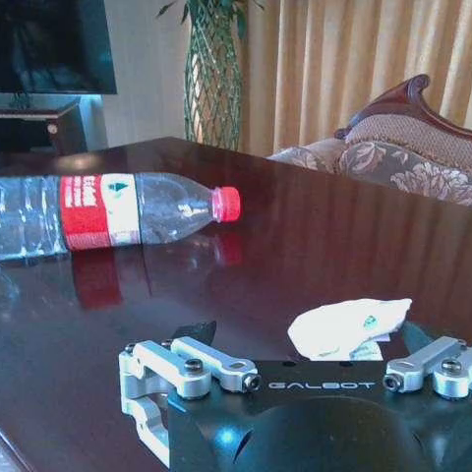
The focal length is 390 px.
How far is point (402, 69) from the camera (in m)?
2.096
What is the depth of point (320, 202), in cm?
45.1
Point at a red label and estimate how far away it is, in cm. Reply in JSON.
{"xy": [83, 210], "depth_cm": 29.8}
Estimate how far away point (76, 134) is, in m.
2.267
